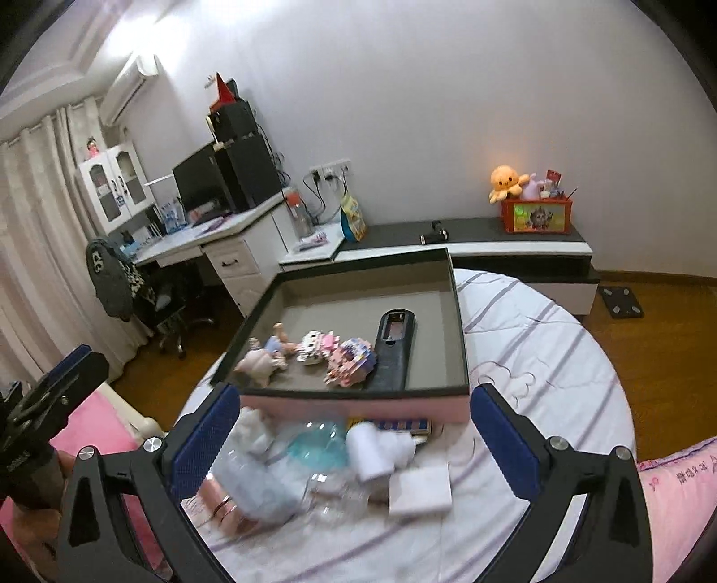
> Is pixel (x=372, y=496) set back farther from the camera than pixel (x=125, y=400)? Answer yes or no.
no
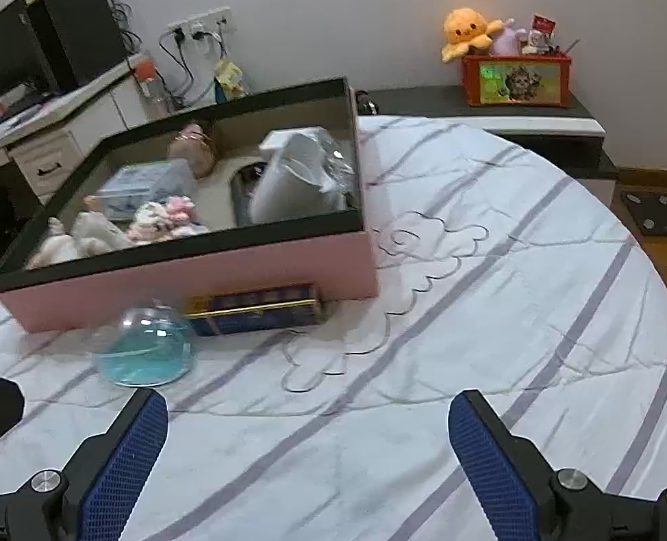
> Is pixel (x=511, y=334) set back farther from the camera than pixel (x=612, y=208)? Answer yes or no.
no
